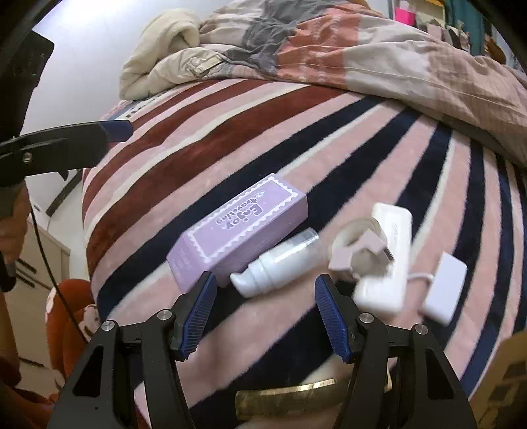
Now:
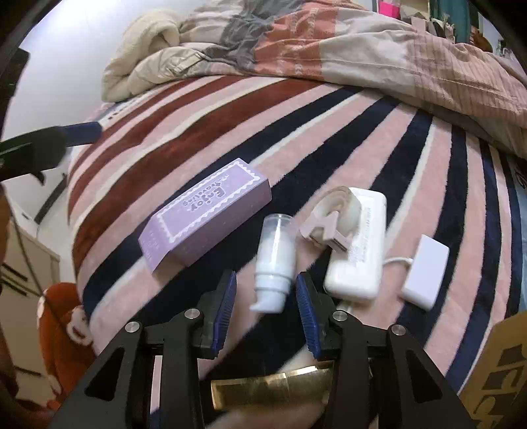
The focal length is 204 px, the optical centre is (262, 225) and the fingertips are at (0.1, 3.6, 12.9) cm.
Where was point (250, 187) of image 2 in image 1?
[289, 204]
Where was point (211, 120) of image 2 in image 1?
[236, 124]
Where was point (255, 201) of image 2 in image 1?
[293, 218]
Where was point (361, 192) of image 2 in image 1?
[388, 208]
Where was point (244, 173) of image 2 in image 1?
[280, 189]
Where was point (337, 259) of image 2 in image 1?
[365, 275]
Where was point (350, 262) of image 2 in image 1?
[378, 277]
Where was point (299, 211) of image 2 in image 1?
[329, 223]
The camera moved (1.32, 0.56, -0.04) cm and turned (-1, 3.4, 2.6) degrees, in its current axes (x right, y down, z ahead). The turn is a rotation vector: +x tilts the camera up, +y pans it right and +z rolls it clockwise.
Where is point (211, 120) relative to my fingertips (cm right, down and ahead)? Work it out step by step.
Same point in image 1: (236, 124)
Lens distortion: too large to triangulate
Depth by eye ≈ 25.0 cm
Right of the camera ≈ -7.1 cm
Down from the camera ≈ -14.6 cm
From the fingertips = (right, down, depth) - fingertips = (-7.1, -14.6, 25.0) - (0.1, 3.6, 12.9) = (-7.2, -18.2, 12.1) cm
Between the fingers? no
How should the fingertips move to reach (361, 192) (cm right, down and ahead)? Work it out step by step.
Same point in image 1: (388, 208)
Lens distortion: too large to triangulate
Depth by eye ≈ 13.9 cm
Right of the camera ≈ 7.5 cm
Down from the camera ≈ -2.4 cm
From the fingertips = (right, down, depth) - fingertips = (7.5, -2.4, 13.9) - (0.1, 3.6, 12.9) = (7.4, -6.0, 1.0) cm
Between the fingers? no
